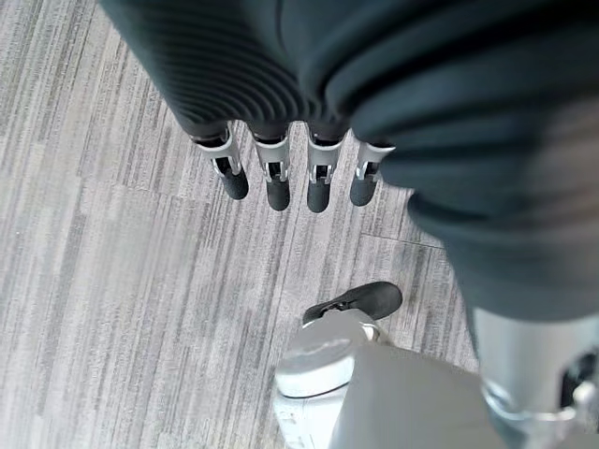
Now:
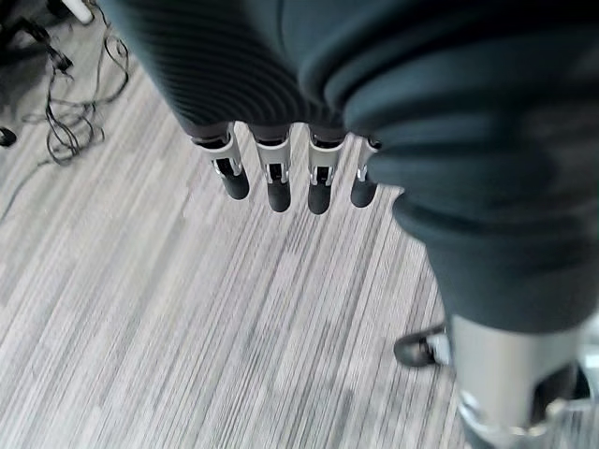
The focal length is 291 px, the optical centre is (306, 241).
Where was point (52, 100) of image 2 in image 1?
out of view
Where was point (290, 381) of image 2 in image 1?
[221, 367]
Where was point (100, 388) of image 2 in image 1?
[36, 399]
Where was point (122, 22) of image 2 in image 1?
on the gripper
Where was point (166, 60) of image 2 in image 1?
on the gripper
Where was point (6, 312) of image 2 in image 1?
out of view
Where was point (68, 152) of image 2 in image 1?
out of view
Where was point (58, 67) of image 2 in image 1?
out of view
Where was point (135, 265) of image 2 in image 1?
[39, 274]
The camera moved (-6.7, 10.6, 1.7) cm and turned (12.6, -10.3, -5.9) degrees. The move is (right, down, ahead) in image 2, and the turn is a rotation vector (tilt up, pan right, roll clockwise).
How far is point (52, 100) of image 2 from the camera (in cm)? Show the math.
Match in image 1: out of view, so can't triangulate
Estimated depth: about 89.3 cm
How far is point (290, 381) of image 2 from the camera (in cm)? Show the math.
Match in image 1: (221, 367)
Lens distortion: small
With the camera's turn undone = (221, 367) rotated by (-12.6, 10.3, 5.9) degrees = (252, 437)
Parallax in y = 437 - 381 = 56 px
Pixels from centre = 437 - 241 = 196 px
Depth = (focal length * move down - pixels from centre * move ahead) / parallax = (291 * 10.6 - 196 * 1.7) / 56 = (3084.6 - 333.2) / 56 = 2751.4 / 56 = 49.1 cm
